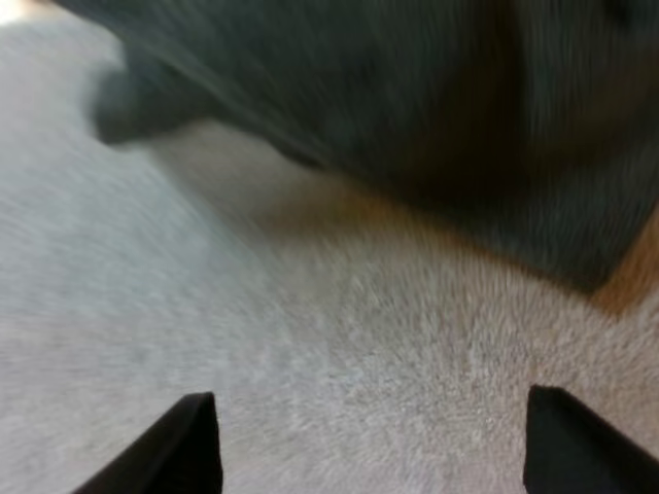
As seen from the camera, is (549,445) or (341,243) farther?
(341,243)

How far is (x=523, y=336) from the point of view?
260mm

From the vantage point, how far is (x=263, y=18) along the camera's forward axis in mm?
235

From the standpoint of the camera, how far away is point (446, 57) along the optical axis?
9.11 inches

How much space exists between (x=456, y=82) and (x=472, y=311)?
9.3 centimetres

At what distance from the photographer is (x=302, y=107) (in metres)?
0.24

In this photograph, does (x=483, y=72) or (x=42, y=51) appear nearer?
(x=483, y=72)

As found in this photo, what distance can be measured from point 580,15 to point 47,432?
267 millimetres

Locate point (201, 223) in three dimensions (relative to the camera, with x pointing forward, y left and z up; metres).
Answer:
(0.278, 0.060, 0.015)

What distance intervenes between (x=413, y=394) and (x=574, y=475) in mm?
166

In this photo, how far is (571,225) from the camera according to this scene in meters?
0.26

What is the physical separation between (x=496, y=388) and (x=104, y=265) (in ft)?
0.57

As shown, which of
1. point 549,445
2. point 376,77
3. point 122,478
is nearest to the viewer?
point 122,478

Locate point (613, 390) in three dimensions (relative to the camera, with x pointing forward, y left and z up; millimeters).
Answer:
(254, -111, -54)

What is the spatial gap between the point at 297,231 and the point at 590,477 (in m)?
0.20

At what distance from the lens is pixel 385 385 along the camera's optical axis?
0.26 metres

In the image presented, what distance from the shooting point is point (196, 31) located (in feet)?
0.78

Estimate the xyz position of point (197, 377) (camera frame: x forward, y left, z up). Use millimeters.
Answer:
(263, 59, -51)

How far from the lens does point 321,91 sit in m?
0.23

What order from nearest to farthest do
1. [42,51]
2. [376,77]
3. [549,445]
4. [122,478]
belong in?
[122,478]
[549,445]
[376,77]
[42,51]

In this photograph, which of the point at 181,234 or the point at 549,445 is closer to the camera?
the point at 549,445

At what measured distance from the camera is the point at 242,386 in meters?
0.26

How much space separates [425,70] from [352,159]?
4.3cm
